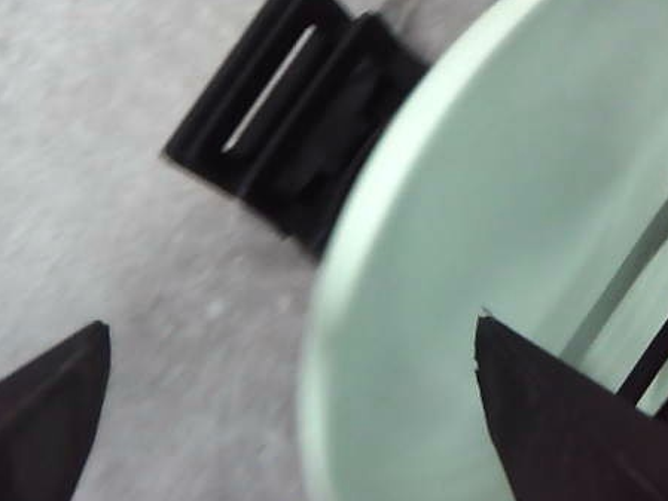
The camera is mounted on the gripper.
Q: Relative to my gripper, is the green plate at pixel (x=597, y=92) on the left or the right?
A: Right.
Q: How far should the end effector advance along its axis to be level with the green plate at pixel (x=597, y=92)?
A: About 78 millimetres.
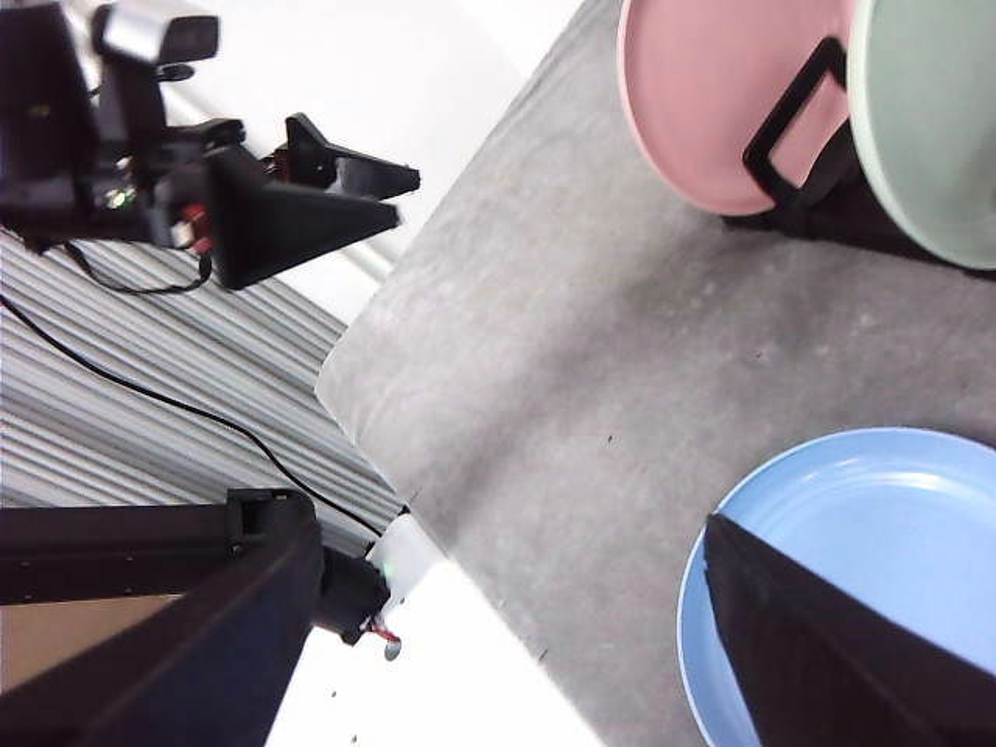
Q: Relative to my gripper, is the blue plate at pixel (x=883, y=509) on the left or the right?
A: Right.
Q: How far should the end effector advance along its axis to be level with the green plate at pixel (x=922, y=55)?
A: About 260 millimetres.
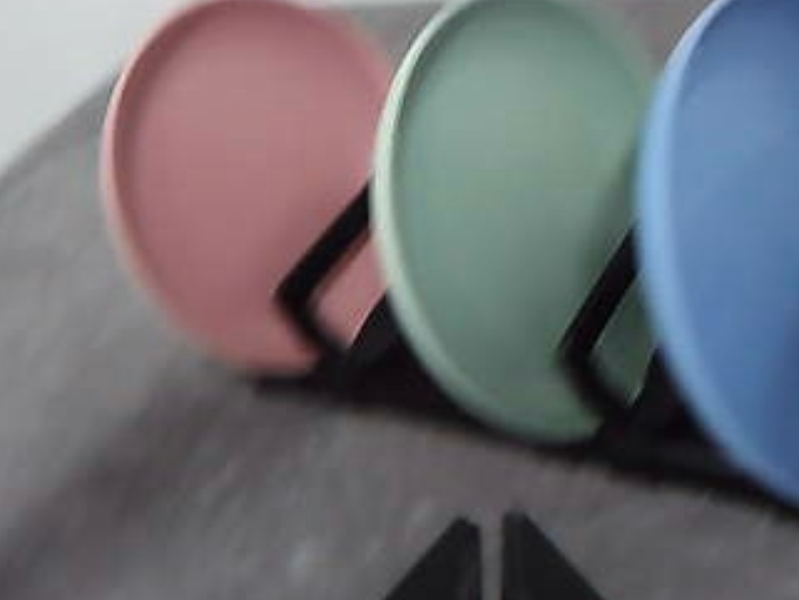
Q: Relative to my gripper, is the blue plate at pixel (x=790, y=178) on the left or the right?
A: Right.
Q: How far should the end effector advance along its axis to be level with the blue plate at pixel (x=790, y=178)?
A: About 322 millimetres.
